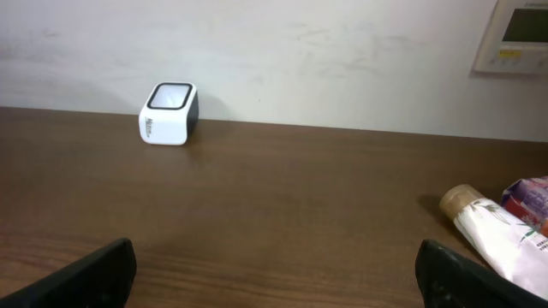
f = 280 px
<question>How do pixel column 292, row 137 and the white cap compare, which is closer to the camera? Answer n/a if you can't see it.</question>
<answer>n/a</answer>
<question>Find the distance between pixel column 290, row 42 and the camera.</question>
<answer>21.8 inches</answer>
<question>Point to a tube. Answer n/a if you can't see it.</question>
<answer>column 492, row 235</answer>
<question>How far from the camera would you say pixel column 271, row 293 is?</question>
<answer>10.6 inches</answer>
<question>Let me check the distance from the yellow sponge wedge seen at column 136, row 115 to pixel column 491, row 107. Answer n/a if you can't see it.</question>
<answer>n/a</answer>
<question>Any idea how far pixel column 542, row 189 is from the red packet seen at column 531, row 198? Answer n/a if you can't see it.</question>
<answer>0.6 inches</answer>
